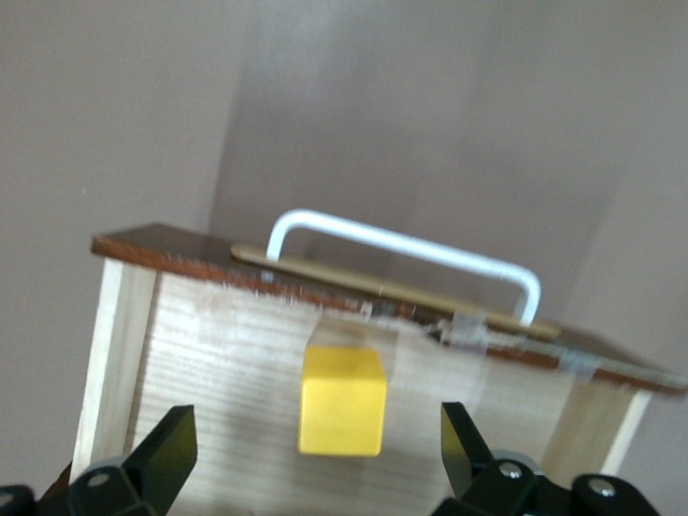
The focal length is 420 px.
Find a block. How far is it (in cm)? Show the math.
Position in the image: (343, 401)
Edges: (340, 453), (346, 347)
Size in pixels = √((346 - 340)² + (453 - 347)²) = 106 px
Physical size ≈ 6.5 cm
Distance = focal length · physical size / size in pixels = 420 · 6.5 / 106 = 25.8 cm
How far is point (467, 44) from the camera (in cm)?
34.5
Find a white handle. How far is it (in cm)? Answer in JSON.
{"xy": [404, 246], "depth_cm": 23.8}
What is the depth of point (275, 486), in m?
0.303
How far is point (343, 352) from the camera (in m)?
0.275
